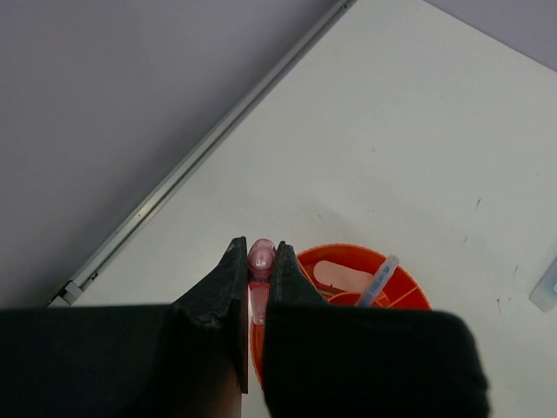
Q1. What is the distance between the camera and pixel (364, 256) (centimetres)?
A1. 29.3

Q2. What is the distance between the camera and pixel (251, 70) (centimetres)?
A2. 47.2

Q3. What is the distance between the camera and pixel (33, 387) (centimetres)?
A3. 2.9

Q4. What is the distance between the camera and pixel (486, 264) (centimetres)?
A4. 38.7

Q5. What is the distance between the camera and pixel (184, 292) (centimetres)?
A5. 35.9

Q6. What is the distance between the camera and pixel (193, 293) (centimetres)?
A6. 8.8

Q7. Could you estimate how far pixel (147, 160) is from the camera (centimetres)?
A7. 39.2

